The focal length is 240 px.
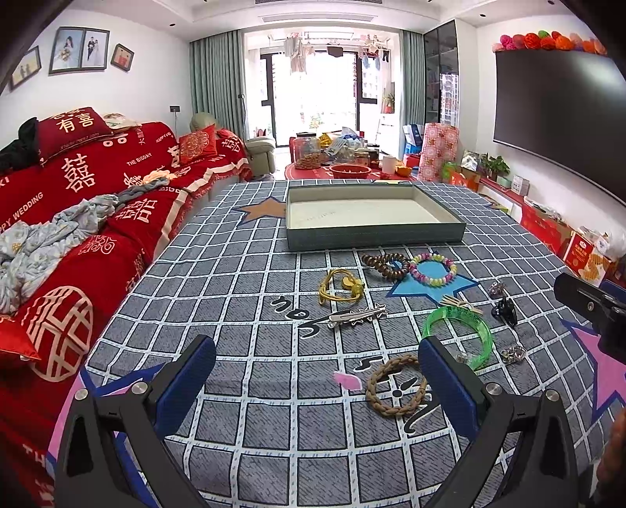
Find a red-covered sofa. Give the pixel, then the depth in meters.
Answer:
(124, 244), 0.693 meters

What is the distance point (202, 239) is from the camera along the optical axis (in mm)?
385

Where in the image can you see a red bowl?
(350, 170)

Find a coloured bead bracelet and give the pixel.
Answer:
[432,269]

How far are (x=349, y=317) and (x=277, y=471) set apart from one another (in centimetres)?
15.0

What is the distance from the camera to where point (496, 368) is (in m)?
0.163

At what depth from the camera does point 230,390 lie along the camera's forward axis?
167 mm

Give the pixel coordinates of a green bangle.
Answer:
(458, 332)

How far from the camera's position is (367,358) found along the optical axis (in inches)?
7.59

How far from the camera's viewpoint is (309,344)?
0.682 feet

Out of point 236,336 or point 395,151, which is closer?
point 236,336

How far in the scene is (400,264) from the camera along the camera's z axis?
307 mm

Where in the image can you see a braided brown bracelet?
[395,385]

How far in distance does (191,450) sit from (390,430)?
144 millimetres

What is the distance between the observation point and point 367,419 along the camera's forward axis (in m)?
0.146

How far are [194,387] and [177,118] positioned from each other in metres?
3.350

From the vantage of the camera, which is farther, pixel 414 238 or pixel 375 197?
pixel 375 197

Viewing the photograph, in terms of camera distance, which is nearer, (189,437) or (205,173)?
(189,437)

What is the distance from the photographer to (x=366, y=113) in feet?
13.332

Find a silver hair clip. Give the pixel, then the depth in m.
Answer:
(356,315), 0.225 m

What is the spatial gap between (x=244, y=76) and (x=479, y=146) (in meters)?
3.200

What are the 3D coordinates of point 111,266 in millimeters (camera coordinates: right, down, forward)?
(-695, -4, 605)

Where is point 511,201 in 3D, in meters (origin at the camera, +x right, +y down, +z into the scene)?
(1.673, -0.563, 1.510)
